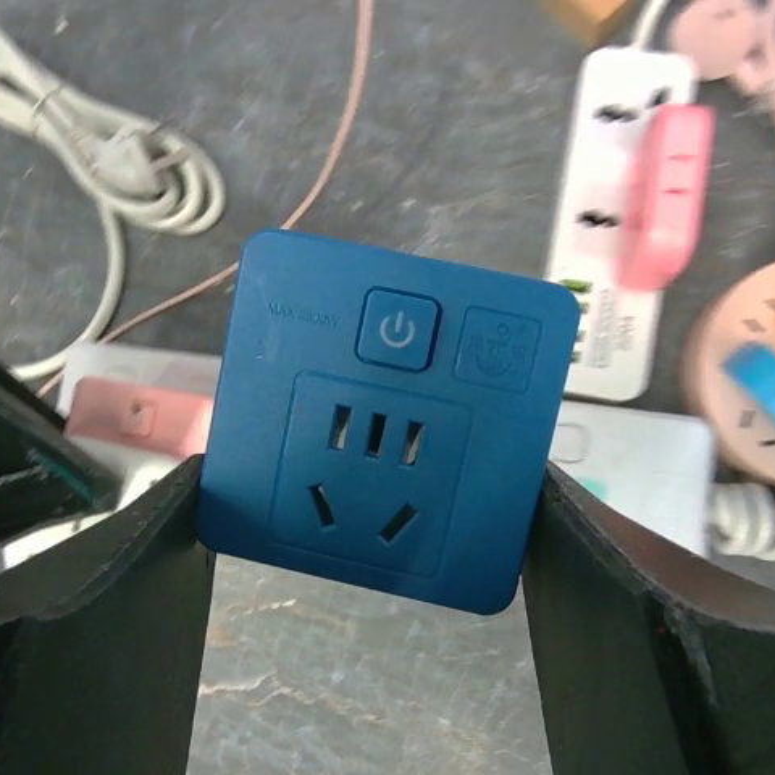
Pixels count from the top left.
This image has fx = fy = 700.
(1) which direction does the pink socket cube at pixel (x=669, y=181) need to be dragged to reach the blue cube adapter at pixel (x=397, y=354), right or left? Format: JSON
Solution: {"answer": "left"}
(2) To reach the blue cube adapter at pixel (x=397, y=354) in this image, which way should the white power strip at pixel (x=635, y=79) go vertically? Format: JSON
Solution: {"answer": "down"}
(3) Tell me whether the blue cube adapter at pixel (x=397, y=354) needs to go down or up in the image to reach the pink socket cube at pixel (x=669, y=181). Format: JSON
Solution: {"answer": "up"}
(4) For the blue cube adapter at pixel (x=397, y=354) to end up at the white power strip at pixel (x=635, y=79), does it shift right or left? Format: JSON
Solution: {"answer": "right"}
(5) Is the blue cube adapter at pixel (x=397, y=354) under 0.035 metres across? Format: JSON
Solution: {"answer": false}
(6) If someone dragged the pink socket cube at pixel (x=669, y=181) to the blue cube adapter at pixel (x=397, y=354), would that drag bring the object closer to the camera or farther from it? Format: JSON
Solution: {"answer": "closer"}
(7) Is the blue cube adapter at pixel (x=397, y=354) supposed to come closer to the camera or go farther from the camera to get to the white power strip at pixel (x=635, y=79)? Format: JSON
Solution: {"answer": "farther"}
